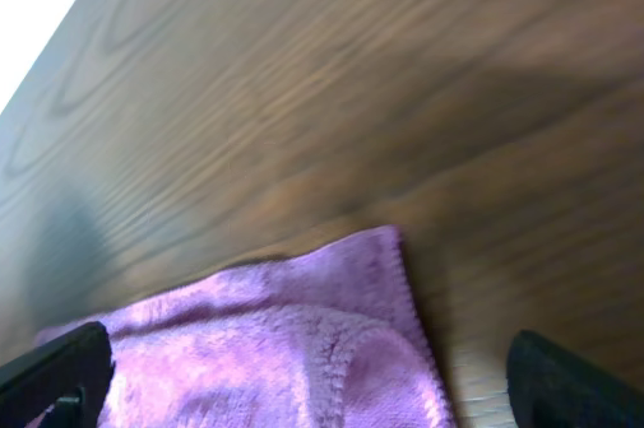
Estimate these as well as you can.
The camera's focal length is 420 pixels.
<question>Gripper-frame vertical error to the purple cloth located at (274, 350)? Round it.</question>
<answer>2 inches down</answer>
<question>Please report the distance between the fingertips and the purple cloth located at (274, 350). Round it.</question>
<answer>3 inches</answer>
